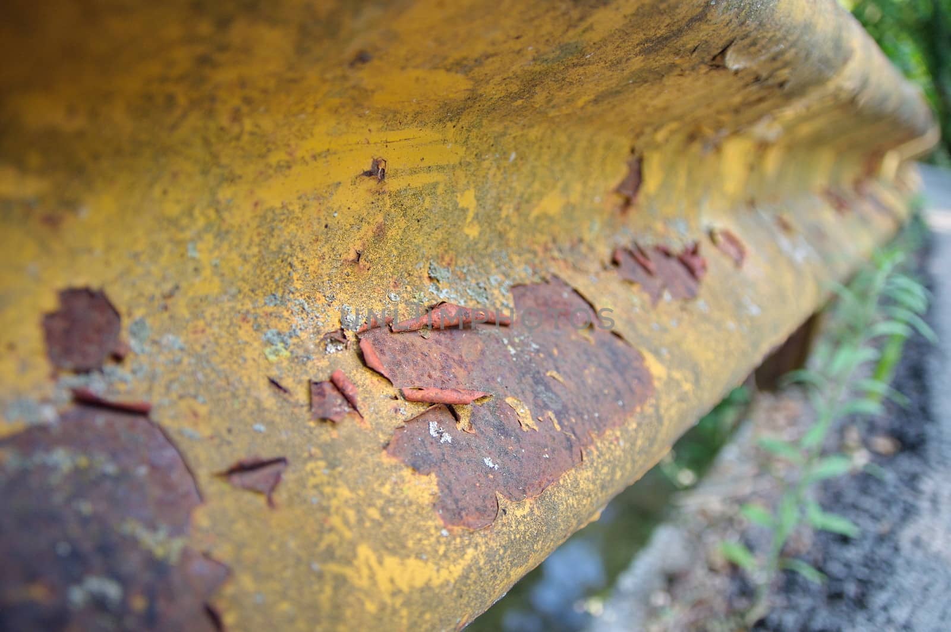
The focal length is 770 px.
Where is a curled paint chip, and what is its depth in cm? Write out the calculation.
Pixel: (452, 318)
Edges: (393, 324), (510, 317)
Span in the image = √((510 − 393)² + (324 − 317)²) = 117 px
Real span ≈ 3.6 cm
Distance = focal length × real span / span in the image = 770 × 3.6 / 117 = 23.7 cm
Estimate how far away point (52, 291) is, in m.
0.160
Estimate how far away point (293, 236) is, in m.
0.203
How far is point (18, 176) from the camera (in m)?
0.154
